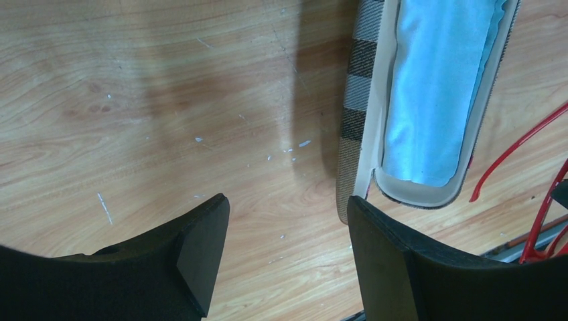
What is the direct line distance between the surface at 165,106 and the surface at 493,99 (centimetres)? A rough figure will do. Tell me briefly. Best guess: 26cm.
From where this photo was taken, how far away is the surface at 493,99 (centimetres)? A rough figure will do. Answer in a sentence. It's about 24cm away.
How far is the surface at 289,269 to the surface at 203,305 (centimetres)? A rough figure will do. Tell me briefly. Roughly 15cm in a straight line.
